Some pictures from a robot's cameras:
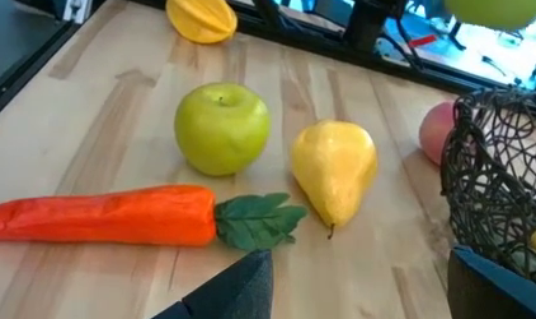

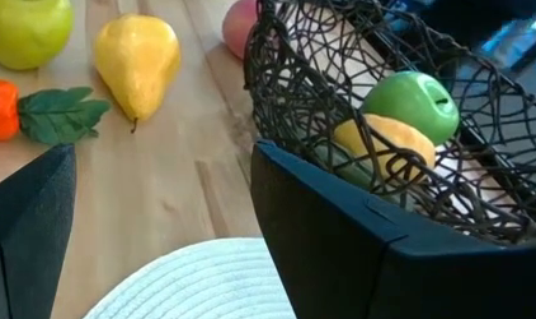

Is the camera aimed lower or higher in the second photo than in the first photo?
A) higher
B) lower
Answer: B
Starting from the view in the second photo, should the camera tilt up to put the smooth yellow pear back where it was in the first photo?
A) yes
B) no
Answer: A
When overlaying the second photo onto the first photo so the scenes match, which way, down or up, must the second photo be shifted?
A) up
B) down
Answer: B
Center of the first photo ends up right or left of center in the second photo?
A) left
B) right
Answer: A
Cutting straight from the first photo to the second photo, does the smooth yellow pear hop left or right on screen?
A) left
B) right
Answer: A
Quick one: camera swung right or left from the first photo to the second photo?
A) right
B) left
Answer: A
